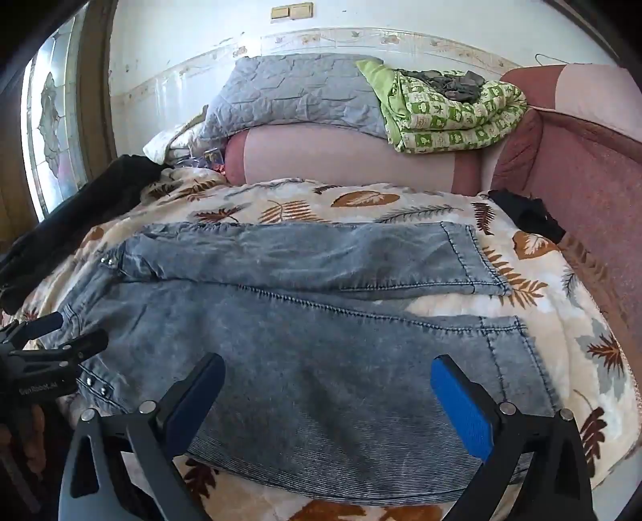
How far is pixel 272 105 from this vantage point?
56.5 centimetres

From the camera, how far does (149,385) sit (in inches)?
6.28

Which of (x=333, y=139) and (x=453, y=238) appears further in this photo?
(x=333, y=139)

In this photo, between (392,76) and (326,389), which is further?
(392,76)

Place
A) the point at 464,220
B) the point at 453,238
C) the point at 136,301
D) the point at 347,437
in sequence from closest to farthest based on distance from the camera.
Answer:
the point at 347,437
the point at 136,301
the point at 453,238
the point at 464,220

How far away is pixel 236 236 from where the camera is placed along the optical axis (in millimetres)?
381

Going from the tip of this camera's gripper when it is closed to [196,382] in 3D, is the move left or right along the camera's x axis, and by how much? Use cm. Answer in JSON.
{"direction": "left", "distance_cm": 5.0}

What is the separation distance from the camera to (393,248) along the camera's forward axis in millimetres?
289

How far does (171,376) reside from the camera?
16.8cm

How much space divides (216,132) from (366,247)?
0.692 m

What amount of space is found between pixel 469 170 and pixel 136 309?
0.817 metres

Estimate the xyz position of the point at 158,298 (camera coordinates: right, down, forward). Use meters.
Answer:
(-0.202, 0.019, 0.250)

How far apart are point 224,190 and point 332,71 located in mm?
497

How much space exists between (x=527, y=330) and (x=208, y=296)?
0.358 meters

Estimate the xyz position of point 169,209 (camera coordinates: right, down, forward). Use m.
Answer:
(-0.384, -0.180, 0.503)

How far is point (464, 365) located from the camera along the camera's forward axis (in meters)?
0.182

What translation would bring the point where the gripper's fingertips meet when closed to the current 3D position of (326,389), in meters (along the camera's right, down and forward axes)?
(0.000, 0.044, 0.044)

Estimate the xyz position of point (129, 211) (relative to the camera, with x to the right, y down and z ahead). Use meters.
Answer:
(-0.583, -0.210, 0.538)

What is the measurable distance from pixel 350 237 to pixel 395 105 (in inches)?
15.82

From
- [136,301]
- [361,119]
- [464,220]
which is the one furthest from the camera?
[361,119]

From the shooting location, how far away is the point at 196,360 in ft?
0.602

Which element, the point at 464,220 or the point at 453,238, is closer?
the point at 453,238

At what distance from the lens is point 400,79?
18.29 inches

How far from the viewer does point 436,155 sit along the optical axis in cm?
56.5

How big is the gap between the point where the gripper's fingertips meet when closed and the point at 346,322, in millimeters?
106

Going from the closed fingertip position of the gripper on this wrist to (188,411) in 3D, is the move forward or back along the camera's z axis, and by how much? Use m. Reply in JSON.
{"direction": "back", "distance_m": 0.061}

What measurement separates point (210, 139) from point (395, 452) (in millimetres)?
885
